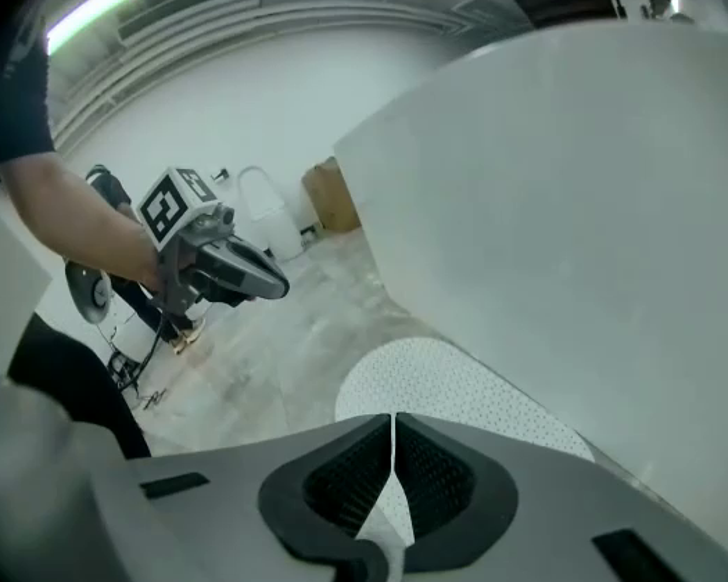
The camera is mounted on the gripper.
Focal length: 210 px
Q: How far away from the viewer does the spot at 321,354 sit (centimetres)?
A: 72.9 cm
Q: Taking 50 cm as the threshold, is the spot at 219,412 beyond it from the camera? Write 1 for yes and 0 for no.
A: 1
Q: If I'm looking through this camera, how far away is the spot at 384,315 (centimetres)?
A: 77.7 cm
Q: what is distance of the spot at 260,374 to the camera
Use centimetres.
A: 76.9 cm
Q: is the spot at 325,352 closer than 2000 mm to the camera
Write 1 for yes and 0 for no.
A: 1
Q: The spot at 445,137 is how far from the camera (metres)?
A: 0.249 m
